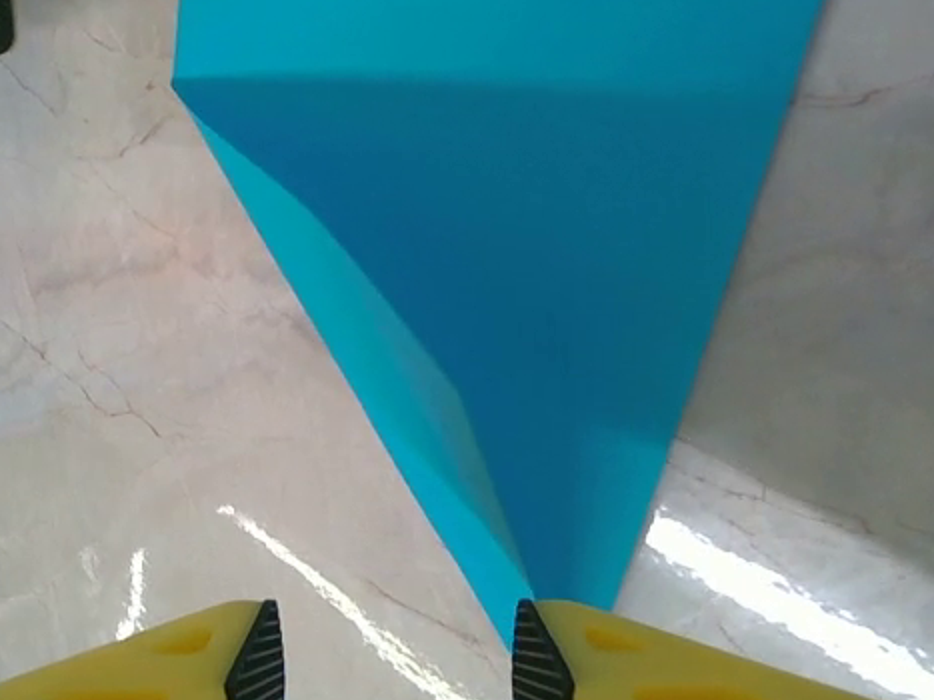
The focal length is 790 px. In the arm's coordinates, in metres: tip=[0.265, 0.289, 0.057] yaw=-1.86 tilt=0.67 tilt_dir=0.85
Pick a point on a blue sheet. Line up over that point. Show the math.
Blue sheet: pixel (485, 93)
Where the gripper would land: (560, 512)
Error right in the image ≈ -0.014 m
Error up in the image ≈ 0.068 m
Image right, in the arm's axes = (cos(yaw), sin(yaw)) = (cos(-1.86), sin(-1.86)) = (-0.285, -0.958)
Image up, in the arm's axes = (-sin(yaw), cos(yaw)) = (0.958, -0.285)
Move = error right × image right + error up × image up = -0.014 × (-0.285, -0.958) + 0.068 × (0.958, -0.285) = (0.069, -0.006) m
New position = tip + move = (0.265, 0.289) + (0.069, -0.006) = (0.334, 0.283) m
Length of the move = √(0.069² + (-0.006)²) = 0.069 m
Lined up before moving (within 0.02 m)? 0.069 ≥ 0.02, so no
